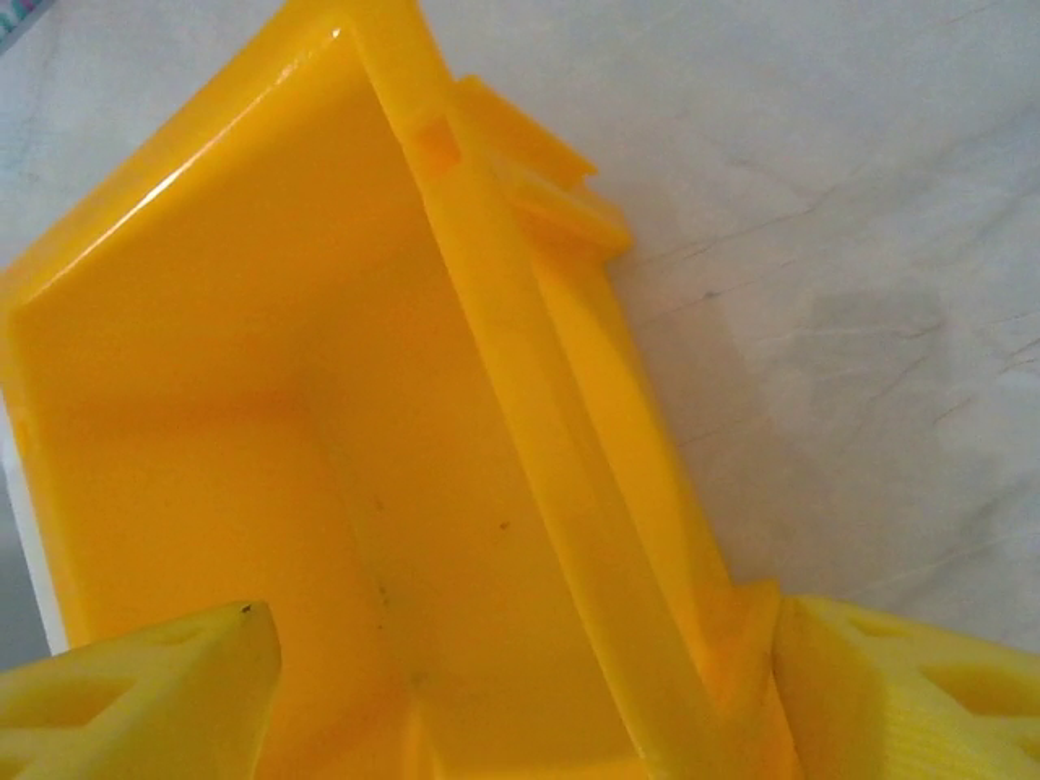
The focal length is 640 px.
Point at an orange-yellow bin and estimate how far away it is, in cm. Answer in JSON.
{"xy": [322, 372], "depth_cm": 19.2}
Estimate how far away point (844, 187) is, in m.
0.130
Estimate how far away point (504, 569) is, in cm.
16.9
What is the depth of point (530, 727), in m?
0.168
